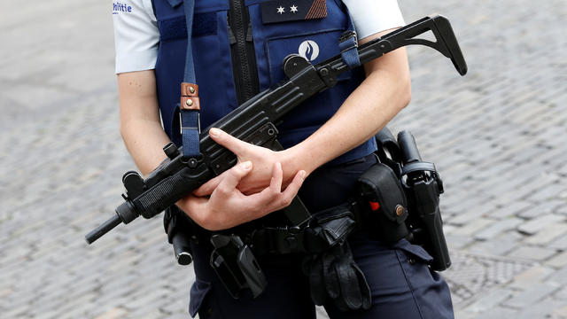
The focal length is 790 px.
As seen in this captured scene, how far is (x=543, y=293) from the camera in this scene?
3.95 meters

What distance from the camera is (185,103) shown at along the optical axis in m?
2.16

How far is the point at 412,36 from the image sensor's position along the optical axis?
2180 mm

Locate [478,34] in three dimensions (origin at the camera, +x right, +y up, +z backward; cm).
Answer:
(212, 136, -858)

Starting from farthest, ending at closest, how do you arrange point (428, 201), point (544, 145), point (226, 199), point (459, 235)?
point (544, 145)
point (459, 235)
point (428, 201)
point (226, 199)

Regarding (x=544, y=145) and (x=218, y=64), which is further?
(x=544, y=145)

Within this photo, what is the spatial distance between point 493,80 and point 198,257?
17.4ft

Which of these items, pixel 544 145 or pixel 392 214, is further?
pixel 544 145

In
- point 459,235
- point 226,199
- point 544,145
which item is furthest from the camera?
point 544,145

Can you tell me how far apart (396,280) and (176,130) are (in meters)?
0.77

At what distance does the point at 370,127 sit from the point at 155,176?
613 millimetres

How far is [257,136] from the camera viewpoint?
2184mm

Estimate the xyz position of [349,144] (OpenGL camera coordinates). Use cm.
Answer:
(18, 4, -217)

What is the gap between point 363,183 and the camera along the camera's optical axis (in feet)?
7.38

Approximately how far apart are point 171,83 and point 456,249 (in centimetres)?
271

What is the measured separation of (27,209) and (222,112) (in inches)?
181

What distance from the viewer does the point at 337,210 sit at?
7.41 feet

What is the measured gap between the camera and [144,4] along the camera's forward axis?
2.28 m

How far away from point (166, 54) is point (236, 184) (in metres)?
0.48

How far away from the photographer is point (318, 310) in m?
4.22

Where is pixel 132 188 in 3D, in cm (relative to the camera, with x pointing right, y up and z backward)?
(-42, -8, -223)

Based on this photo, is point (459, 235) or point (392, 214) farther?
point (459, 235)

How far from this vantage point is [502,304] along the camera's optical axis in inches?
156
